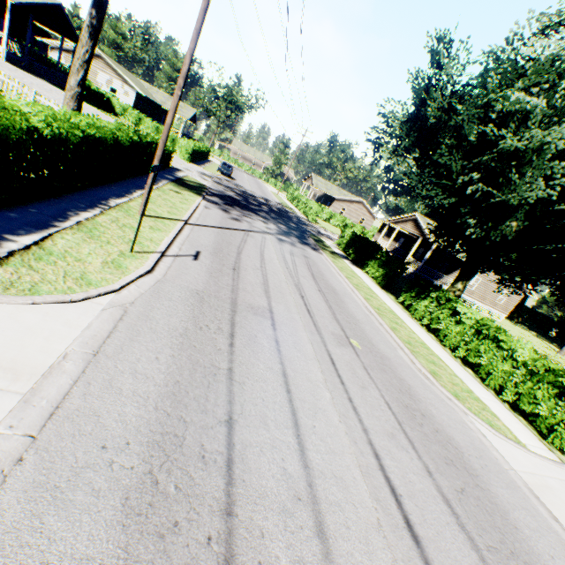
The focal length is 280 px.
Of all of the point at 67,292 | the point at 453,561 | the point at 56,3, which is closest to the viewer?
the point at 453,561

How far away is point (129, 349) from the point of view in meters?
4.51

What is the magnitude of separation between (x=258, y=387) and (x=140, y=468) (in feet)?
7.49

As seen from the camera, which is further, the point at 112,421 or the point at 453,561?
the point at 453,561

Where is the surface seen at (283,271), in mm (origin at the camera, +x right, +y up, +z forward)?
(57, 474, 12133)

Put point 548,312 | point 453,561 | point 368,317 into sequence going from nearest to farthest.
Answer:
point 453,561, point 368,317, point 548,312

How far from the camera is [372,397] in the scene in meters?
6.52

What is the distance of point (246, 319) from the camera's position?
709cm

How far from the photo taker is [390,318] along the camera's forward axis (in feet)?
42.7

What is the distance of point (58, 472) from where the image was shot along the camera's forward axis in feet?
9.02

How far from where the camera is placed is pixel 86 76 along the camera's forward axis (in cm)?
1204

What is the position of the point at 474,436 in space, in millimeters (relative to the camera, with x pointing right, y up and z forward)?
(4835, -3879, 7113)

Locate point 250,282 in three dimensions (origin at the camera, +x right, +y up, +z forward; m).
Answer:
(-1.06, -0.01, 9.30)

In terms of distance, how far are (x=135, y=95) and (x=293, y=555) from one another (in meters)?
49.4

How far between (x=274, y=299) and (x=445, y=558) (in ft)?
21.4

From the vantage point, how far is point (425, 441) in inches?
235

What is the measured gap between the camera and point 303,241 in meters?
21.2

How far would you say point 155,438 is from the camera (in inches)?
137

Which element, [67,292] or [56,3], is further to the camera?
[56,3]

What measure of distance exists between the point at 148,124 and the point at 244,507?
45143 mm

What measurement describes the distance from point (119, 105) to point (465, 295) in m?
48.9

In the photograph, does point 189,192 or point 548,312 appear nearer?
point 189,192

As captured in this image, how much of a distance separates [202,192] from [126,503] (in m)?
18.7
